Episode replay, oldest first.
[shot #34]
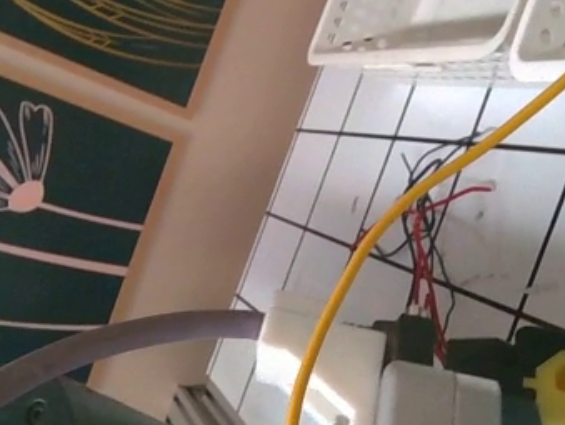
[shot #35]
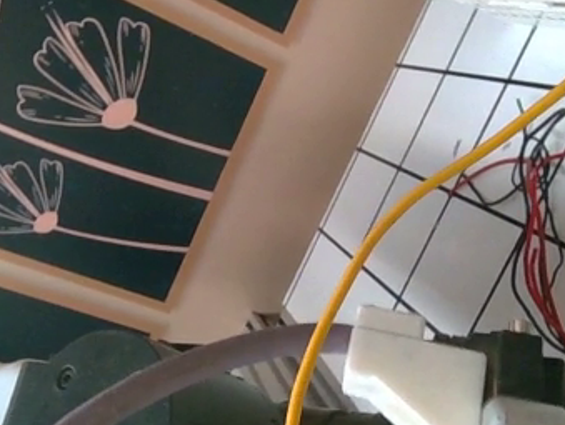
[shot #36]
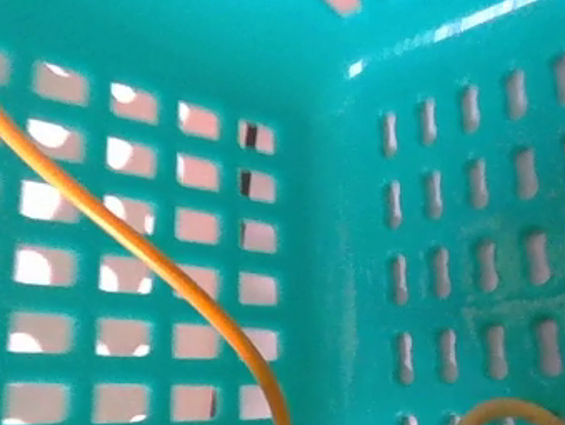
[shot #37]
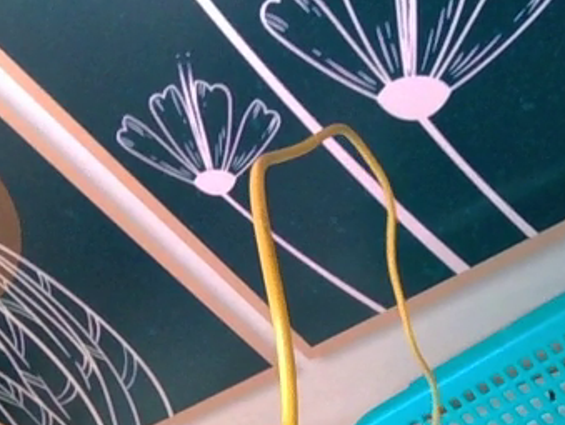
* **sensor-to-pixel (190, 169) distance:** 47 cm.
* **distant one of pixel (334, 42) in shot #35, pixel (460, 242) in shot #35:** Pixel (334, 42) in shot #35.
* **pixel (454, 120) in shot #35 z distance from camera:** 59 cm.
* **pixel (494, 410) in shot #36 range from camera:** 11 cm.
